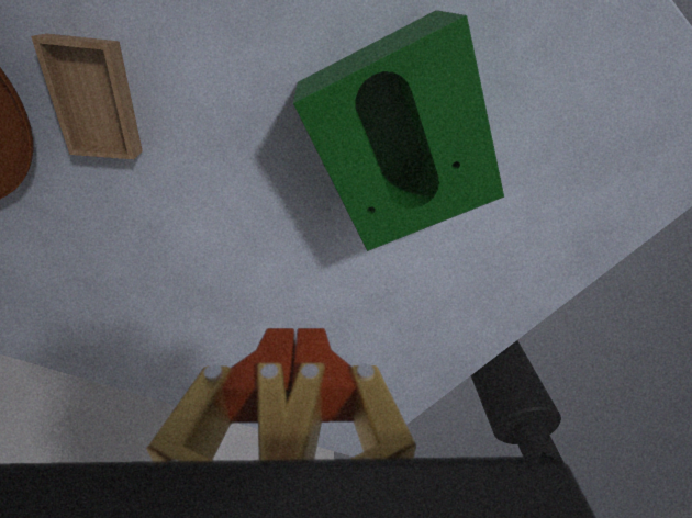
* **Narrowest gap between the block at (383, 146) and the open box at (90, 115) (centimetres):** 11.4 cm
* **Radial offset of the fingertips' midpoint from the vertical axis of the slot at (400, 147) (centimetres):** 6.0 cm
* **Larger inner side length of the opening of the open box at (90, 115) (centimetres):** 6.5 cm
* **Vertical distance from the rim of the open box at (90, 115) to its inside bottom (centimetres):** 1.3 cm
